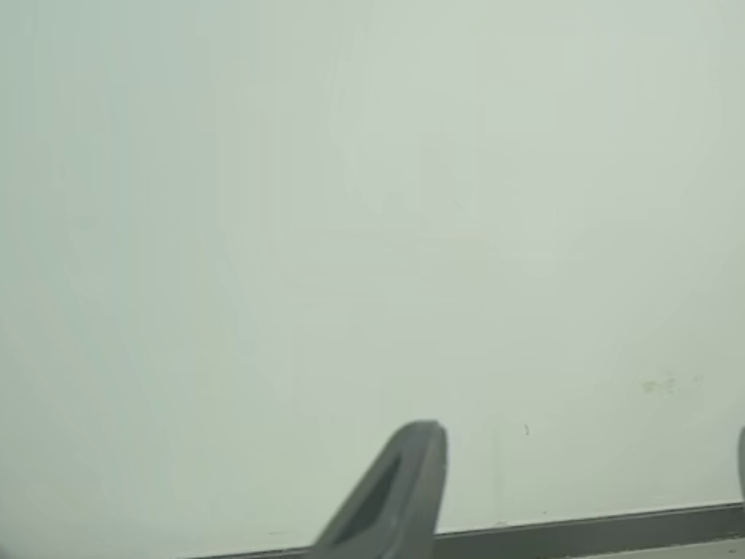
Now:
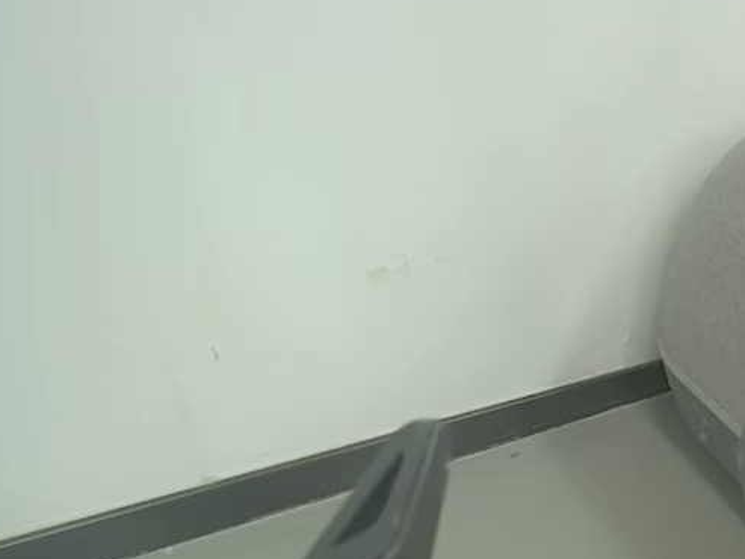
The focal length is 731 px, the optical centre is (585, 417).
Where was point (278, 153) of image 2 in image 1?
[597, 298]
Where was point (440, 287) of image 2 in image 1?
[695, 404]
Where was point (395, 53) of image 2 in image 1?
[690, 234]
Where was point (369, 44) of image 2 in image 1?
[672, 228]
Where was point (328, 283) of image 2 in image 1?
[613, 391]
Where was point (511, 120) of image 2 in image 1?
out of view
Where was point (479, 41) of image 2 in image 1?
out of view
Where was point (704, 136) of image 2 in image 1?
out of view
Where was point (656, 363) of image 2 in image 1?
out of view
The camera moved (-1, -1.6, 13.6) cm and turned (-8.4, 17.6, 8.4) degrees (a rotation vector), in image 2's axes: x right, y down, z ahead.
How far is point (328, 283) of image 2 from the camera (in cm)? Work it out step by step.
Match in image 1: (613, 391)
Lens distortion: small
Corrected for the turn = (613, 391) rotated by (8.4, -17.6, -8.4) degrees = (370, 292)
Shift in x = 370 − 328 = 42 px
Pixels from centre = 370 − 585 = -215 px
Depth = (focal length × move right − pixels from centre × move ahead) ÷ shift = (731 × (-1) − (-215) × 13.6) ÷ 42 = (-731 − (-2924)) ÷ 42 = 2193 ÷ 42 = 52.2 cm
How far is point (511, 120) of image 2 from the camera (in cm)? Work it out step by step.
Match in image 1: out of view, so can't triangulate
Depth ≈ 52.2 cm
